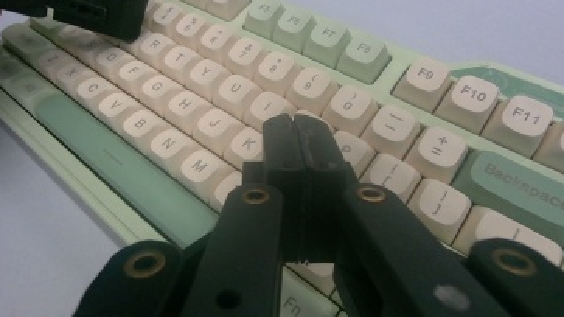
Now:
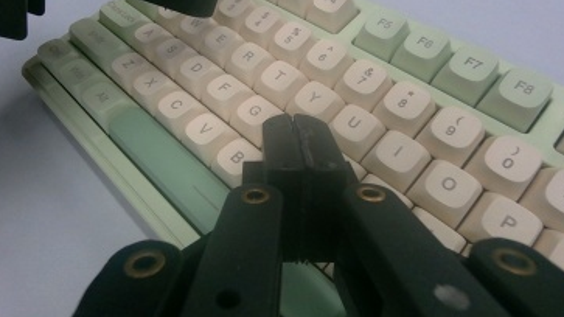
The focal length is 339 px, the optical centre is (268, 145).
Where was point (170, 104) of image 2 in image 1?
[87, 88]
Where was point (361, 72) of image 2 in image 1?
[243, 48]
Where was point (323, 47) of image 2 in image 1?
[215, 31]
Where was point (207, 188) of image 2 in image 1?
[115, 150]
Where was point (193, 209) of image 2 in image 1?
[103, 166]
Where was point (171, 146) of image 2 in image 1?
[88, 121]
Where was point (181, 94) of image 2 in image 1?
[97, 79]
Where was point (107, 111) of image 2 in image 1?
[34, 98]
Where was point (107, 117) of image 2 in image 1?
[33, 102]
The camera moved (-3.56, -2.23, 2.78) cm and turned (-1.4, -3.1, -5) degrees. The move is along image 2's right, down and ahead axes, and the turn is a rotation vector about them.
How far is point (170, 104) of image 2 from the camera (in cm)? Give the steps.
In image 1: (87, 88)
Lens distortion: small
Corrected for the turn = (87, 88) rotated by (1.4, 3.1, 5) degrees = (115, 67)
Disparity in x = 115 - 170 = -55 px
Pixels from centre = 115 - 268 = -153 px
Depth = (focal length * move right - pixels from centre * move ahead) / disparity = (339 * (-3.56) - (-153) * 2.78) / (-55) = (-1206.84 - (-425.34)) / (-55) = -781.5 / (-55) = 14.2 cm
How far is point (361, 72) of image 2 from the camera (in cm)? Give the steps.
In image 1: (243, 48)
Lens distortion: small
Corrected for the turn = (243, 48) rotated by (1.4, 3.1, 5) degrees = (270, 38)
Disparity in x = 270 - 361 = -91 px
Pixels from centre = 270 - 268 = 2 px
Depth = (focal length * move right - pixels from centre * move ahead) / disparity = (339 * (-3.56) - 2 * 2.78) / (-91) = (-1206.84 - 5.56) / (-91) = -1212.4 / (-91) = 13.3 cm
